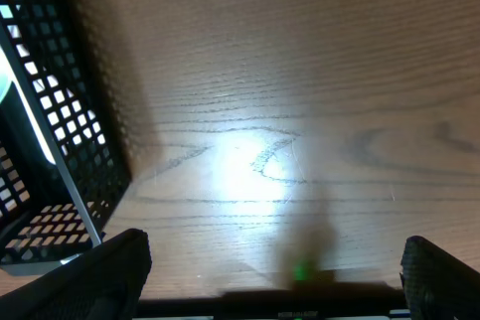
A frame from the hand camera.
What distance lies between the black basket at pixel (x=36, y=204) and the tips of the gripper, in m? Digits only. 0.341
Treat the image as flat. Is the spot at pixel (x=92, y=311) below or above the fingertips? below
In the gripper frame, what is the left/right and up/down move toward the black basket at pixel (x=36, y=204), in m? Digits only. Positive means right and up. (-0.246, -0.126)
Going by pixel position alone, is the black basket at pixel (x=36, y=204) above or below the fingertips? above
